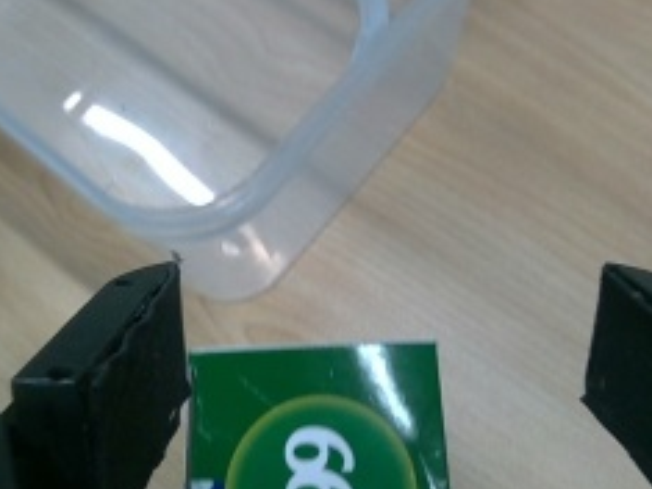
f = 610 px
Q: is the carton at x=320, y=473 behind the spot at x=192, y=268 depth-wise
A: no
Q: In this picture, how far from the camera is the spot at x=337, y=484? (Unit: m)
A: 0.164 m
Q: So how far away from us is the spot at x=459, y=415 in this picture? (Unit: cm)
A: 24.6 cm
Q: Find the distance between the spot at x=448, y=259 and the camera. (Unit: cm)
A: 27.1 cm
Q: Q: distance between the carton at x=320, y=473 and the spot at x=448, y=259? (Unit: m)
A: 0.133 m
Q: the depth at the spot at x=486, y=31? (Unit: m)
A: 0.316 m
